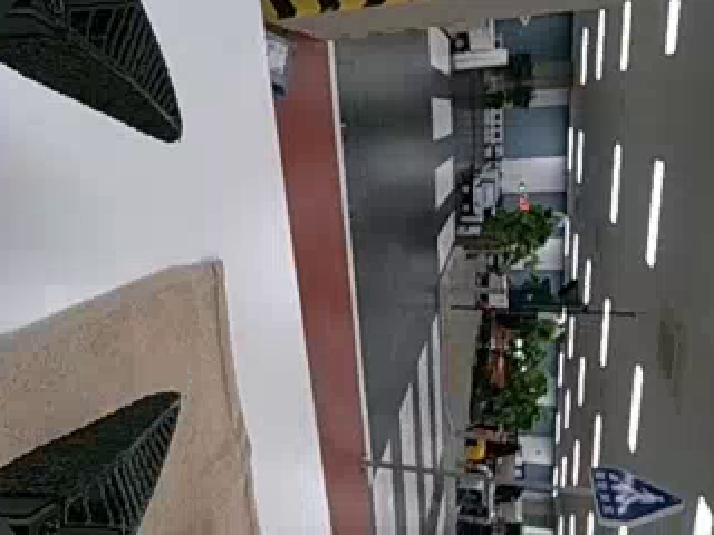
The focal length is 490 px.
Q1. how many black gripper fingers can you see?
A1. There are two black gripper fingers in view.

Q2. Tell me the distance from the camera to the towel at pixel x=204, y=377. Answer in a sentence.
A2. By my estimate, the towel at pixel x=204, y=377 is 1.2 feet from the camera.

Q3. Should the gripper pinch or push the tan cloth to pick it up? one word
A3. Pinch

Q4. In this picture, how far from the camera is point x=507, y=366? Answer in a sentence.
A4. From the lens, point x=507, y=366 is about 38.4 feet away.

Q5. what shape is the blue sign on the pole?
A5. pentagon, pointed at one end

